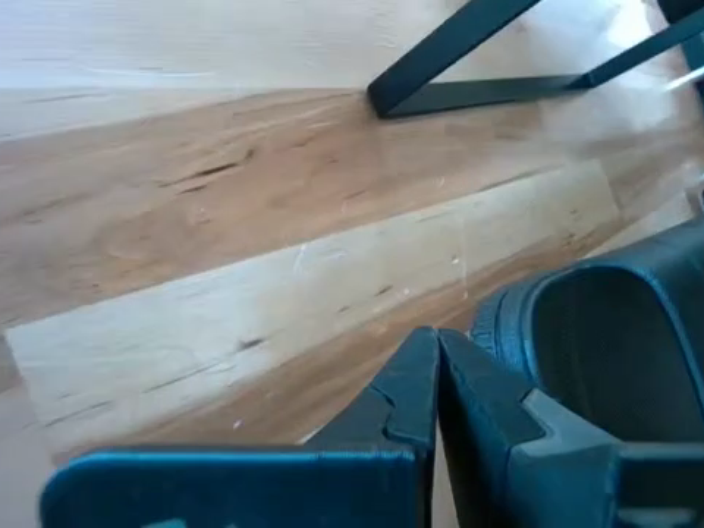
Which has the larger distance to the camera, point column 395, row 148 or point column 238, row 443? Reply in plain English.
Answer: Point column 395, row 148 is further.
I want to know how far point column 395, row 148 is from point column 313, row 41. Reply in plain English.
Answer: About 4 centimeters.
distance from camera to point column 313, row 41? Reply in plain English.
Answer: 15 centimeters from the camera.
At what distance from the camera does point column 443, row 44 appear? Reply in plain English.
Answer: Looks like 13 centimeters.
